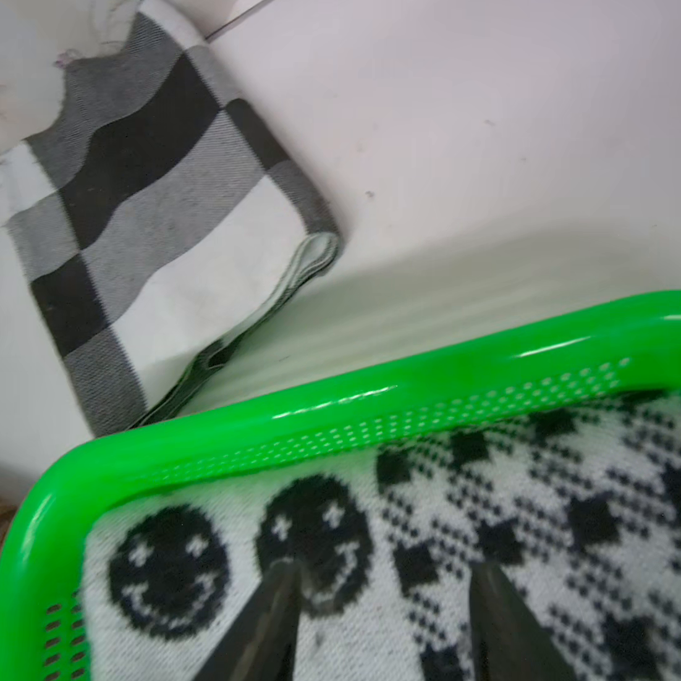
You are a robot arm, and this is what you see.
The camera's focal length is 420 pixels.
Input: teleop check: sideways distance from claw to the folded scarf @ (551, 526)?
Output: 73 millimetres right
Input: Report the distance the folded scarf @ (551, 526) lies ahead of the fingertips along the gripper's heading.
Output: 61 millimetres
